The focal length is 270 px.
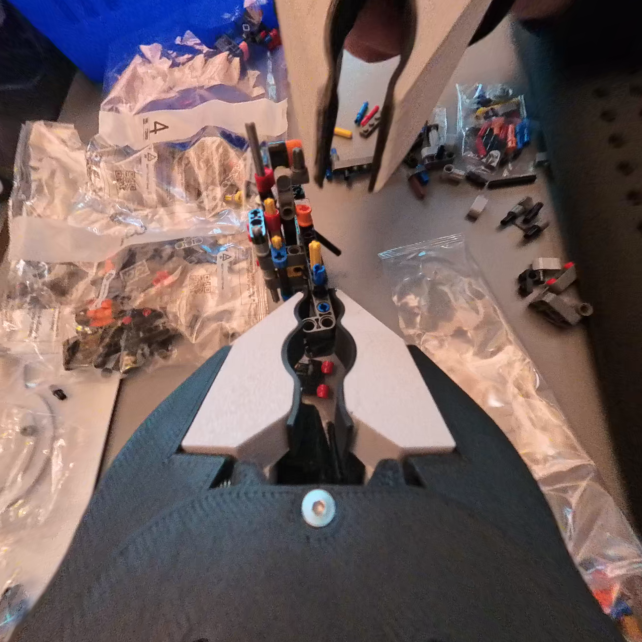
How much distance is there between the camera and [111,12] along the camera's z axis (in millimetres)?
276

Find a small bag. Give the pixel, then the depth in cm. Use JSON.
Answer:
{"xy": [497, 128], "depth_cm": 21.2}

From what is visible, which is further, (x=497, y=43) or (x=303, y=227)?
(x=497, y=43)

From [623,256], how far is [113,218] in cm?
36.6

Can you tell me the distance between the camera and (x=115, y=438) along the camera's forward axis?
0.201 m

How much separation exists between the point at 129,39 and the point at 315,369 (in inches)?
16.13

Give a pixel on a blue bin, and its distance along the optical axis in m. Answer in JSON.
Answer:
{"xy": [104, 31], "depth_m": 0.290}

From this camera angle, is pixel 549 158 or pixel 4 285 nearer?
pixel 549 158

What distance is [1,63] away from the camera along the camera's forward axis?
0.283 m

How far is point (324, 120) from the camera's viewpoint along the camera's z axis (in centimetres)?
8.5

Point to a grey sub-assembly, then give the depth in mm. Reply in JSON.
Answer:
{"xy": [552, 292], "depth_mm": 173}

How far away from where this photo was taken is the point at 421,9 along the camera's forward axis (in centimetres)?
7.4

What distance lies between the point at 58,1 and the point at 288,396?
0.460 metres

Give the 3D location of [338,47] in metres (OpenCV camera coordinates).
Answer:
(0.006, -0.089, 0.088)

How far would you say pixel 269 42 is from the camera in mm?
283

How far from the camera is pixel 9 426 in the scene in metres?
0.200

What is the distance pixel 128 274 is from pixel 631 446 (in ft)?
1.150

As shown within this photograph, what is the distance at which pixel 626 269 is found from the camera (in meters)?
0.152

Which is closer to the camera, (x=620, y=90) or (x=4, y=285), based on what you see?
(x=620, y=90)

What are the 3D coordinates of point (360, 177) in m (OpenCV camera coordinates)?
(0.034, -0.121, 0.228)
